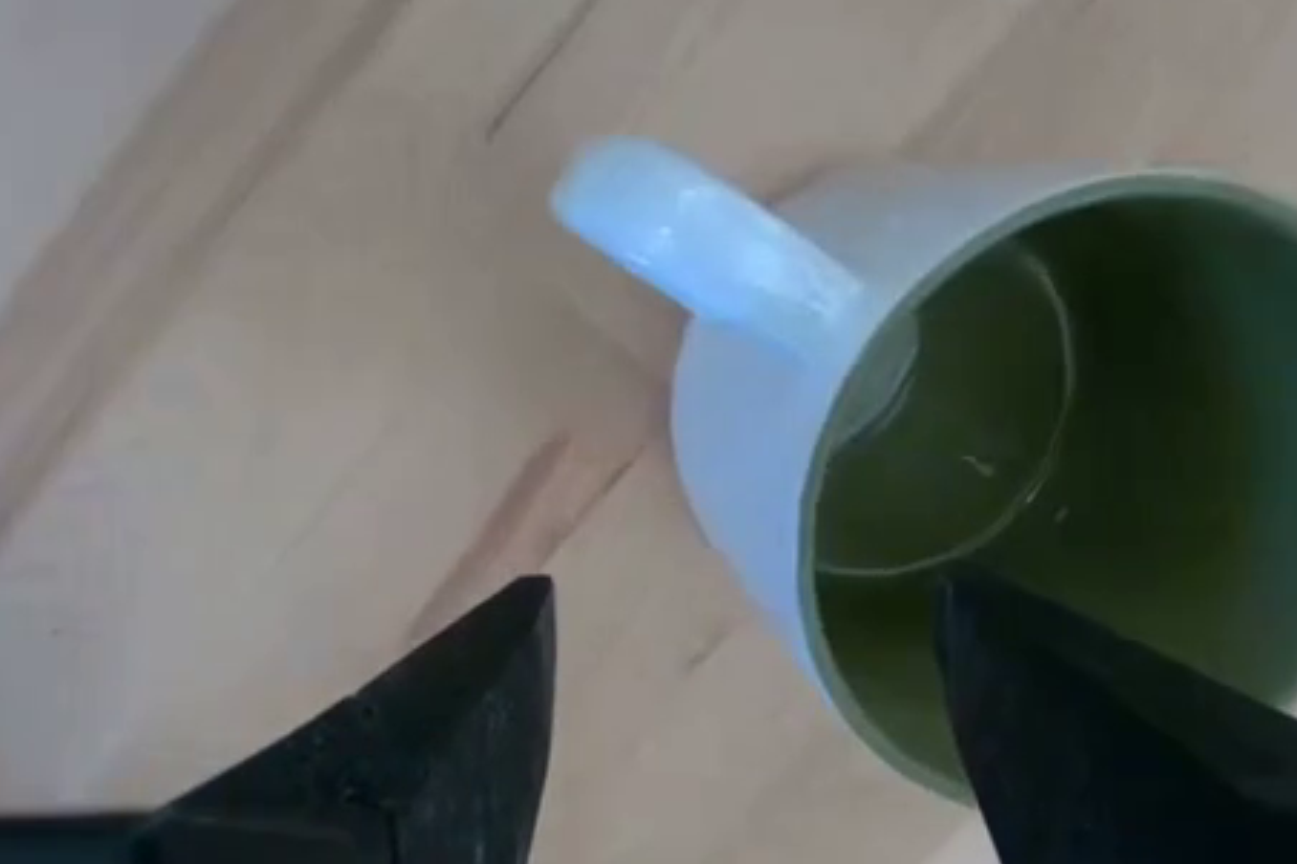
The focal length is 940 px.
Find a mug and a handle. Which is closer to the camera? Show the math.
Mug: at (1040, 371), depth: about 21.0 cm
Handle: at (670, 222), depth: about 11.9 cm
Compare the depths: 11.9 < 21.0
Closer to the camera: handle
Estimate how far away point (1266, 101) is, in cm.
21.1
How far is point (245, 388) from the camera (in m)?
0.193
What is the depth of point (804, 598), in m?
0.126
